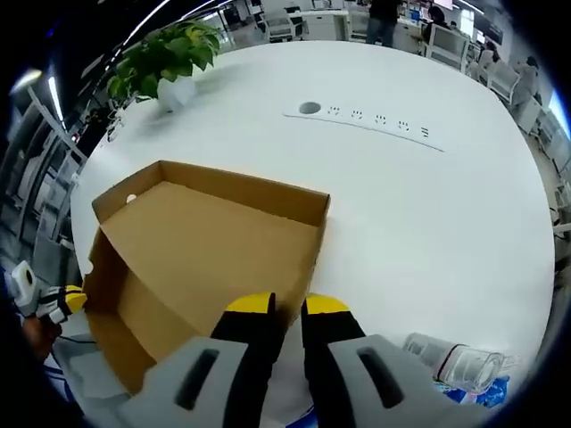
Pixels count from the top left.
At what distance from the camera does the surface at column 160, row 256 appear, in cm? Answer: 15.1
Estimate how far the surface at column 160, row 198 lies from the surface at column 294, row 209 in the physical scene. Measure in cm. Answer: 20.1
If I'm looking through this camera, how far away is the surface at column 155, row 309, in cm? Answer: 18.5
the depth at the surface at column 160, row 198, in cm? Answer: 23.5
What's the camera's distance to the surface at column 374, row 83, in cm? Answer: 32.0
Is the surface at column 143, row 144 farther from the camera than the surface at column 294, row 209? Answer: Yep.
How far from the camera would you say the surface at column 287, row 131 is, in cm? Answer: 28.9
